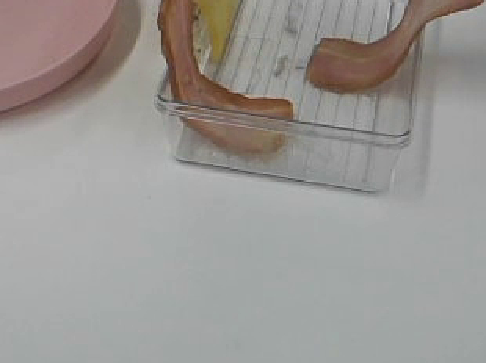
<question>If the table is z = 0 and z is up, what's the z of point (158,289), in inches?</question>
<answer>0.0</answer>
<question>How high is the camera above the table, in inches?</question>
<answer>13.0</answer>
